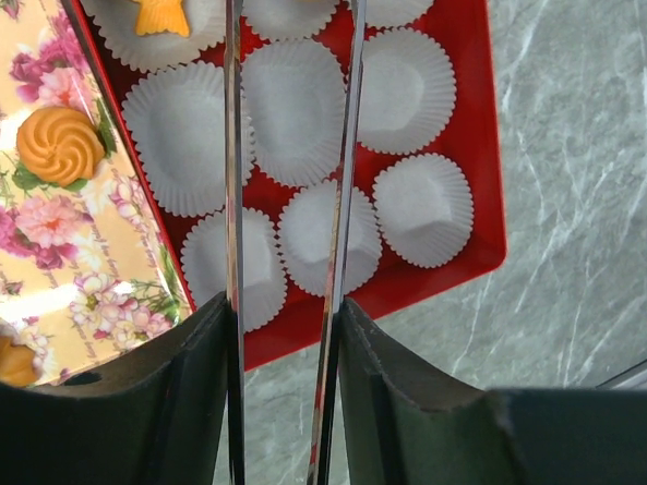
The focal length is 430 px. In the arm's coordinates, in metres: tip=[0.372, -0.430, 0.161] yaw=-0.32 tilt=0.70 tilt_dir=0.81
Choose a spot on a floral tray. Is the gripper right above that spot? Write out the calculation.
Floral tray: pixel (67, 271)
Spot straight below the gripper: (228, 234)
Error right in the image ≈ -0.093 m
Error up in the image ≈ -0.021 m
Image right, in the arm's axes = (cos(yaw), sin(yaw)) = (cos(-0.32), sin(-0.32)) = (0.949, -0.315)
Image up, in the arm's axes = (-sin(yaw), cos(yaw)) = (0.315, 0.949)
Move = error right × image right + error up × image up = -0.093 × (0.949, -0.315) + (-0.021) × (0.315, 0.949) = (-0.095, 0.009) m
Goal = tip + move = (0.372, -0.430) + (-0.095, 0.009) = (0.277, -0.421) m
Length of the move = √((-0.095)² + 0.009²) = 0.095 m
Lined up (within 0.02 m)? 0.095 ≥ 0.02, so no
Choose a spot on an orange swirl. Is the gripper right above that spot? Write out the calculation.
Orange swirl: pixel (59, 146)
Spot straight below the gripper: (228, 234)
Error right in the image ≈ -0.086 m
Error up in the image ≈ 0.052 m
Image right, in the arm's axes = (cos(yaw), sin(yaw)) = (cos(-0.32), sin(-0.32)) = (0.949, -0.315)
Image up, in the arm's axes = (-sin(yaw), cos(yaw)) = (0.315, 0.949)
Move = error right × image right + error up × image up = -0.086 × (0.949, -0.315) + 0.052 × (0.315, 0.949) = (-0.065, 0.076) m
Goal = tip + move = (0.372, -0.430) + (-0.065, 0.076) = (0.307, -0.354) m
Length of the move = √((-0.065)² + 0.076²) = 0.100 m
Lined up (within 0.02 m)? 0.100 ≥ 0.02, so no
